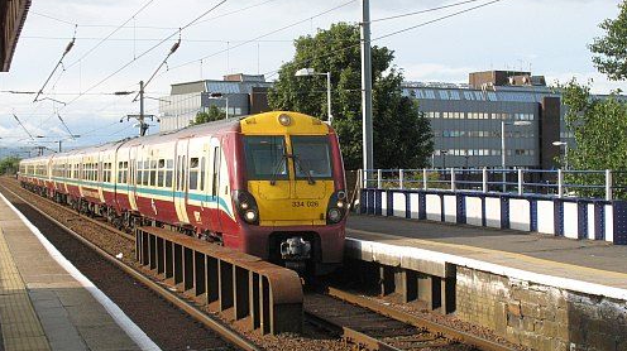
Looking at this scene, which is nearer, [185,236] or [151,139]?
[185,236]

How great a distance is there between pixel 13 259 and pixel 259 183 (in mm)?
6363

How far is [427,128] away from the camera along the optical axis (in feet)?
151

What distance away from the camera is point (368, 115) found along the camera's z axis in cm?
2711

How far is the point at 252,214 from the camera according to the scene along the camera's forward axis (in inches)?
574

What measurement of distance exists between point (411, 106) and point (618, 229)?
29.4m

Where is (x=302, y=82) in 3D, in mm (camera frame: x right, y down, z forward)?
(-545, -4719, 46059)

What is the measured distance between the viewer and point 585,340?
31.5 ft

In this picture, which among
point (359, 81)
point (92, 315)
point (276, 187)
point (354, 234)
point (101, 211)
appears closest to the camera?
point (92, 315)

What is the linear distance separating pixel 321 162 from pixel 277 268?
14.4 ft

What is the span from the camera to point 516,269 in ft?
36.4

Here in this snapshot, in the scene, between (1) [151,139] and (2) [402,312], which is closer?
(2) [402,312]

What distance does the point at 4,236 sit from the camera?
24.4 m

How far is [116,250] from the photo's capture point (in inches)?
895

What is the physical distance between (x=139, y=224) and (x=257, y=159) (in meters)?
11.3

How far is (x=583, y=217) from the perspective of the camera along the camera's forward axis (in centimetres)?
1676

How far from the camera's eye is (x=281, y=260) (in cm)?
1485

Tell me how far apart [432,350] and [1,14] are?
32.5 ft

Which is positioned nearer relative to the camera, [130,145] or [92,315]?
[92,315]

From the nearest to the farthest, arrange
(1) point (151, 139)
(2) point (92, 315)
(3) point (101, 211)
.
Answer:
1. (2) point (92, 315)
2. (1) point (151, 139)
3. (3) point (101, 211)

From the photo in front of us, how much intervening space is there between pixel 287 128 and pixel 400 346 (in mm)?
5841

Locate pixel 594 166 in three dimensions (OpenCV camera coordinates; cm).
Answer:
(1014, -34, 3260)

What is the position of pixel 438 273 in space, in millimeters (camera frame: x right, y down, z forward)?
(1737, 1366, 12637)
